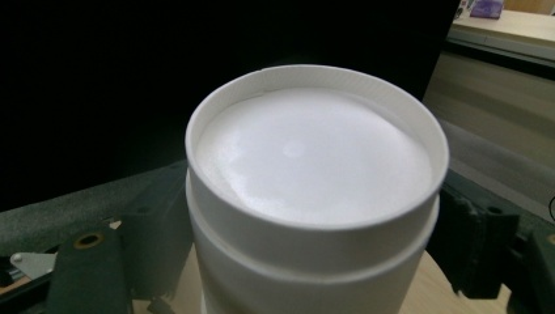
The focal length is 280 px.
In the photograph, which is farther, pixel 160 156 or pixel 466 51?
pixel 160 156

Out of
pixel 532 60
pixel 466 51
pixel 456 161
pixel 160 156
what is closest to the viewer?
pixel 532 60

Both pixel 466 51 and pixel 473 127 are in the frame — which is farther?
pixel 473 127

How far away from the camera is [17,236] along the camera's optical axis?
137.7 centimetres

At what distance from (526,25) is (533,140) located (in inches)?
22.09

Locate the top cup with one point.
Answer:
(314, 190)

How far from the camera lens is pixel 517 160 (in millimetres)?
1660

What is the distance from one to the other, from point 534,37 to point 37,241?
94.90 inches

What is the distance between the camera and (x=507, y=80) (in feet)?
4.232

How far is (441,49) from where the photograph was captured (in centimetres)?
116.3

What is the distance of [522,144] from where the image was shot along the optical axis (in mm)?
1306

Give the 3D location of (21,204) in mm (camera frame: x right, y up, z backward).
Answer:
(-1195, -221, -1323)

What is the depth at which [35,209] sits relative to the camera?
1.535 m

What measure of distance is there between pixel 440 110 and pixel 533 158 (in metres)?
0.489

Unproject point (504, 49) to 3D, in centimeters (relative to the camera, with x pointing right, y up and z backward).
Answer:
(101.2, 48.2, -125.0)

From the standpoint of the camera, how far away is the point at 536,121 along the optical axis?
4.064 ft

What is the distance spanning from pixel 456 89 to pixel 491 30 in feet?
1.010

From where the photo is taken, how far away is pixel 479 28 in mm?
1326
